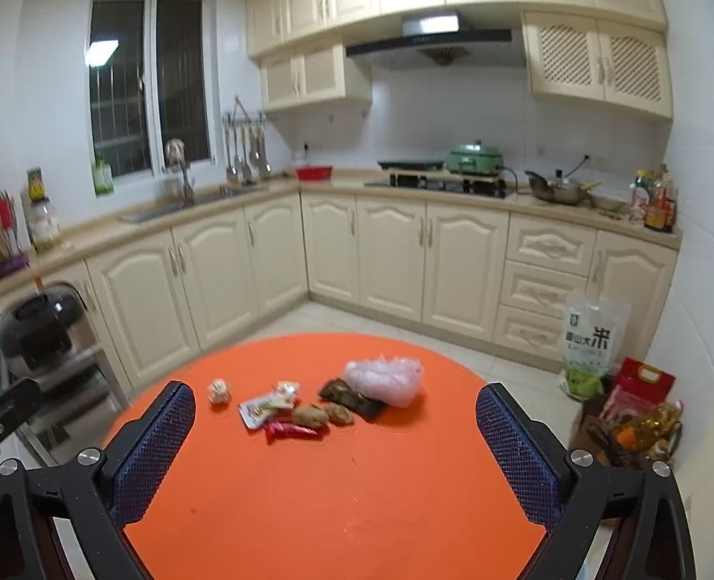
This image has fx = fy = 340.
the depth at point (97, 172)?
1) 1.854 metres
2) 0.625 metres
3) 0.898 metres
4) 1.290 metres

4) 1.290 metres

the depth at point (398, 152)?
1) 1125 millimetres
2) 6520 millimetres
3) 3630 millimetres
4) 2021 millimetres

4) 2021 millimetres

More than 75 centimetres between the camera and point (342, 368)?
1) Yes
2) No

2) No

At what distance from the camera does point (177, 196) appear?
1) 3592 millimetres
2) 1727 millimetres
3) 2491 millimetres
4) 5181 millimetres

2) 1727 millimetres

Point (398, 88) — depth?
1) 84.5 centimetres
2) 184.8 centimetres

2) 184.8 centimetres

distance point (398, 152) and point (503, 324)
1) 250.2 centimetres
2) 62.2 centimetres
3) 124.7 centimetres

3) 124.7 centimetres

